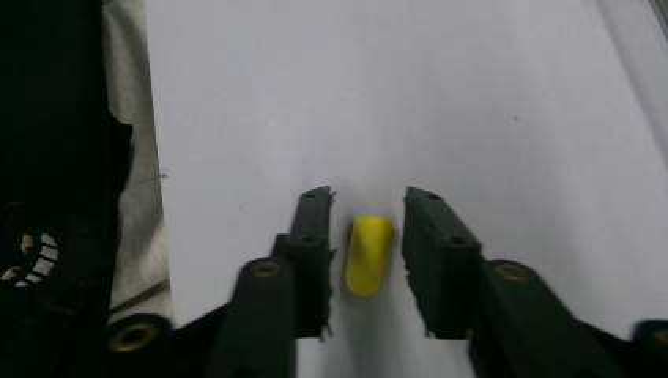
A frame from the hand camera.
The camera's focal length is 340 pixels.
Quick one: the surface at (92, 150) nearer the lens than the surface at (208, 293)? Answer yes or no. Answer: No.
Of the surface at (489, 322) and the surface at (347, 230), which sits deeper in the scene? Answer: It would be the surface at (347, 230).
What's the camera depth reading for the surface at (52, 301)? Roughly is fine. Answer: Close to 144mm.
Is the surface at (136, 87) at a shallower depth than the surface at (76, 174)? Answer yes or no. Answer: No.
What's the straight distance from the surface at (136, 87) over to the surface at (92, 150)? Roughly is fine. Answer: Straight line: 68mm.
